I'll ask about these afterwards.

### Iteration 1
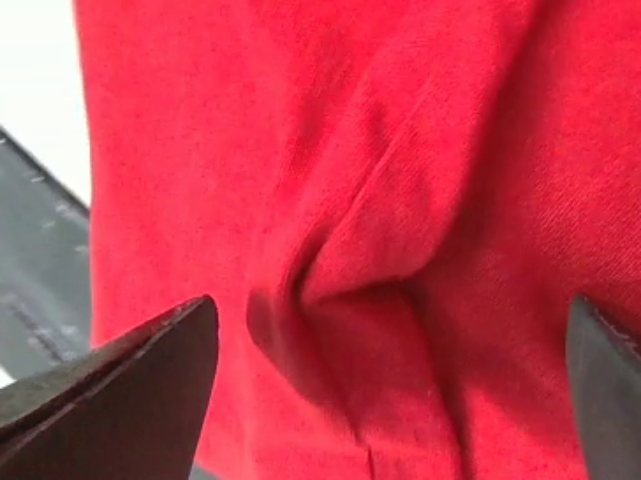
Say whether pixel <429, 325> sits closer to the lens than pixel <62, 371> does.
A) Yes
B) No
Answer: B
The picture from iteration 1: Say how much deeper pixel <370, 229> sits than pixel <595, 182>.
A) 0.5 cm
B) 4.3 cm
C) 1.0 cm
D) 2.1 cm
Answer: D
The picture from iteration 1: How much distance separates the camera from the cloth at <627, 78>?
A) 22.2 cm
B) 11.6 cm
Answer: B

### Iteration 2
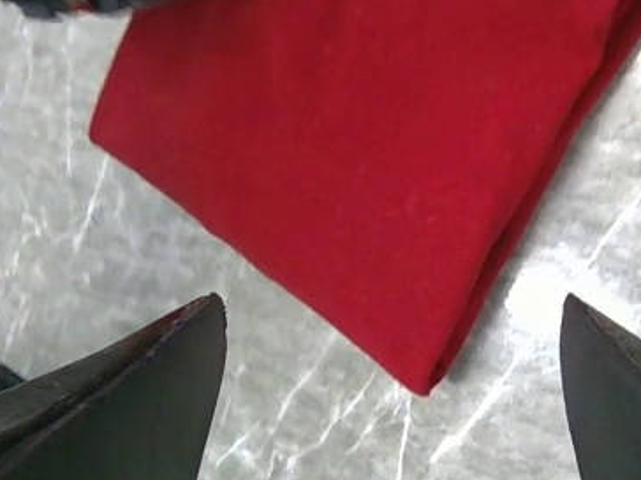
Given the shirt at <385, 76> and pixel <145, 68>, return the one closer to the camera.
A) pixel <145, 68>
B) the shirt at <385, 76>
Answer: B
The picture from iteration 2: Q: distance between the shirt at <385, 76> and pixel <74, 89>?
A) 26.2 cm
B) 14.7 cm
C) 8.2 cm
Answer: A
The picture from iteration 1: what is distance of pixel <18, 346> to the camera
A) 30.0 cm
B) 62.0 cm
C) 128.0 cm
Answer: A
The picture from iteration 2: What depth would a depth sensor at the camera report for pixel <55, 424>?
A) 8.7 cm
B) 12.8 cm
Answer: A
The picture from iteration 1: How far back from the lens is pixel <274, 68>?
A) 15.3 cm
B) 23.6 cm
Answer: A
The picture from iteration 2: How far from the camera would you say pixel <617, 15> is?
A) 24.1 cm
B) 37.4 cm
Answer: A
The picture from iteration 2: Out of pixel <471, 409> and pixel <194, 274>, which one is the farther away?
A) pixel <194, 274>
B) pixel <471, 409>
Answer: A
